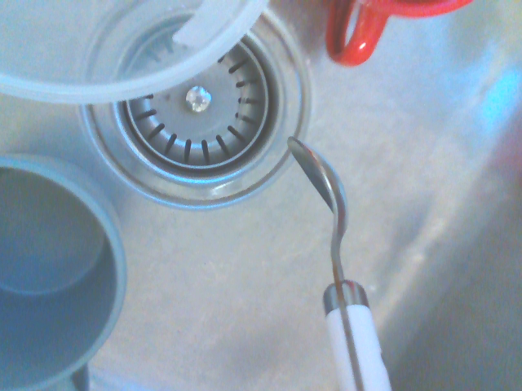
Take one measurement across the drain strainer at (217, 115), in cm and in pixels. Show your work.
Real span ≈ 7.3 cm
Edges: (149, 151), (267, 89)
Span in pixels = √((267 − 149)² + (151 − 89)²) = 133 px
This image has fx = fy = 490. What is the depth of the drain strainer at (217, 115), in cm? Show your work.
Depth = focal length × real span ÷ span in pixels = 490 × 7.3 ÷ 133 = 26.9 cm
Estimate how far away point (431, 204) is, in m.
0.295
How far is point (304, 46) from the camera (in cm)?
26.3
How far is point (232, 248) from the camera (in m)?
0.285
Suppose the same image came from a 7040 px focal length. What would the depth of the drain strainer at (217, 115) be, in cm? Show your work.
Depth = focal length × real span ÷ span in pixels = 7040 × 7.3 ÷ 133 = 386.4 cm
